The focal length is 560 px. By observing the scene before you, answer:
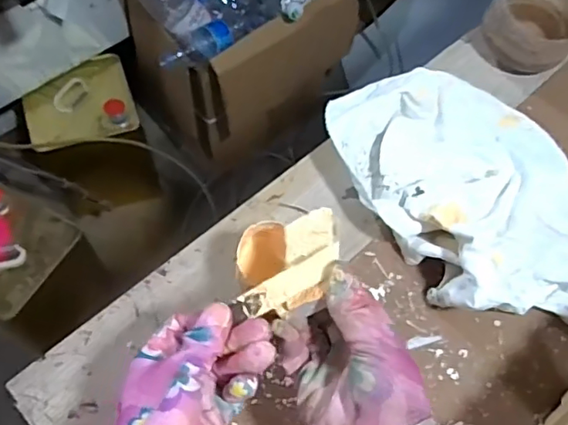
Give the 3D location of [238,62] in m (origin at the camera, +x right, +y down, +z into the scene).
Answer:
(-0.094, -0.315, 1.229)

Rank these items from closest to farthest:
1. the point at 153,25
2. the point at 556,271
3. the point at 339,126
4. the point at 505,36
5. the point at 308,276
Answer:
1. the point at 308,276
2. the point at 556,271
3. the point at 339,126
4. the point at 505,36
5. the point at 153,25

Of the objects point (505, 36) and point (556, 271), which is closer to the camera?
point (556, 271)

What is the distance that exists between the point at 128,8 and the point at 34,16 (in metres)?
0.217

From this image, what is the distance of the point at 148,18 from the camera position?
134.2 centimetres

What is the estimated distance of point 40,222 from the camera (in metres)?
1.196

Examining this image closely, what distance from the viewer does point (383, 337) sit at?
0.324 metres

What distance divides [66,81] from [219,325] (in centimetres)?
119.9

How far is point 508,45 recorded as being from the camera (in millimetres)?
603

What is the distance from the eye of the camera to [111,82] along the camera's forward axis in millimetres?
1429

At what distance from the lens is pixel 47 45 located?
1.309 meters

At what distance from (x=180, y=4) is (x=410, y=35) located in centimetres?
73.1

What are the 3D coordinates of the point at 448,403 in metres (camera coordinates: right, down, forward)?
(0.134, 0.155, 0.438)

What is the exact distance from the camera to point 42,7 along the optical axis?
1.228 meters

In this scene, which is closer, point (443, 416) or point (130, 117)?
point (443, 416)

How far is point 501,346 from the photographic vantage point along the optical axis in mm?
464

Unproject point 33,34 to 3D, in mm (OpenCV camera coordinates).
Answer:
(-530, -374, 1258)

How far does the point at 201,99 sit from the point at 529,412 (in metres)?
1.071

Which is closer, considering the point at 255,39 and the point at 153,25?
the point at 255,39

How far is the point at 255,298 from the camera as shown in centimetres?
36.0

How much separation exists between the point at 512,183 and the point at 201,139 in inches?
42.46

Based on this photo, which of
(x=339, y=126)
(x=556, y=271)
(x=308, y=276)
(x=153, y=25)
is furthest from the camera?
(x=153, y=25)

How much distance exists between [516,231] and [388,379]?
0.260m
